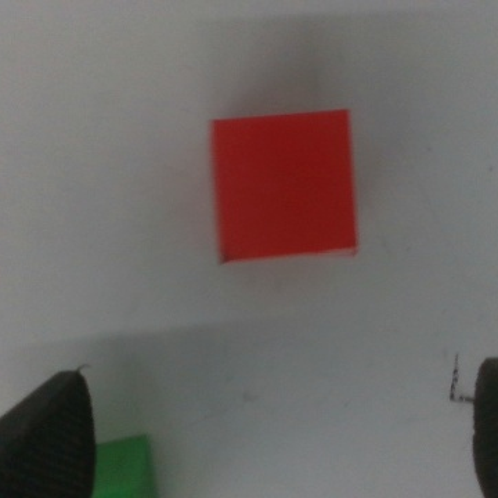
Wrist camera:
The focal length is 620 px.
Question: What's the spacing between the jaw tips and the red cube in cm?
Answer: 11.3 centimetres.

